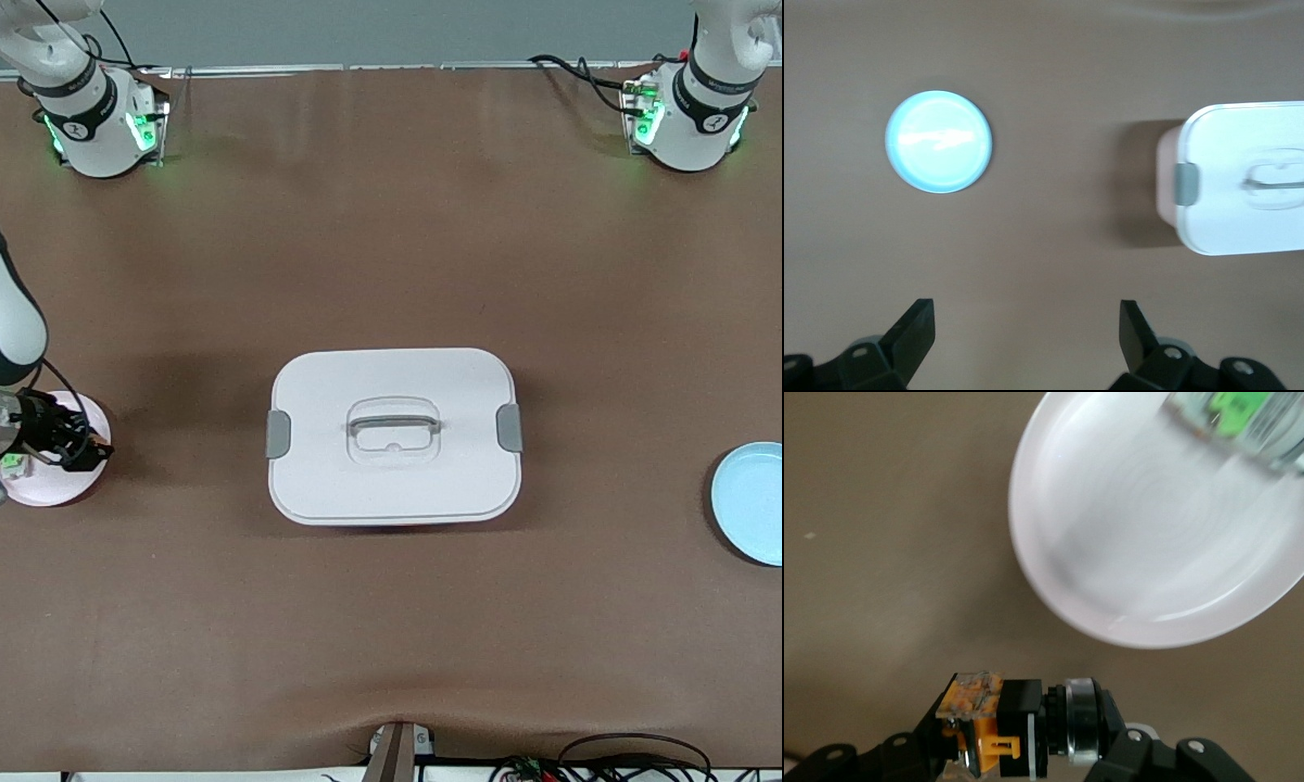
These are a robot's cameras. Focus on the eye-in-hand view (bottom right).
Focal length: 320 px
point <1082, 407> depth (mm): 171
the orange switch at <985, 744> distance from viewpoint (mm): 115
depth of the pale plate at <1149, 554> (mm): 204
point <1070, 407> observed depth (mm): 169
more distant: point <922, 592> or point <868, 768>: point <922, 592>
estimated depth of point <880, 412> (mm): 181
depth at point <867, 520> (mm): 208
